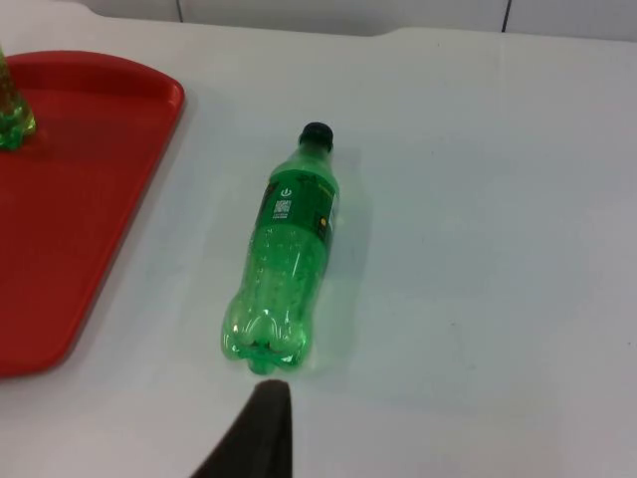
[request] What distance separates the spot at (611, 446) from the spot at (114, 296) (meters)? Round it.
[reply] 0.37m.
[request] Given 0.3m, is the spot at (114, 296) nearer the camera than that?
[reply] No.
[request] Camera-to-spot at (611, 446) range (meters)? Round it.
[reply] 0.40m.
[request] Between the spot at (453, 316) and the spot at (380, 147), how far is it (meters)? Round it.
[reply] 0.21m.
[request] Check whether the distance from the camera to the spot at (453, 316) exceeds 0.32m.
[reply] Yes.
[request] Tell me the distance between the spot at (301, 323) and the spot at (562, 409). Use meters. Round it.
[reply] 0.19m.
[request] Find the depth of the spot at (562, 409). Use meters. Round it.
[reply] 0.42m.
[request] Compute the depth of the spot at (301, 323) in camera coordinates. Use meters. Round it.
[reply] 0.43m.
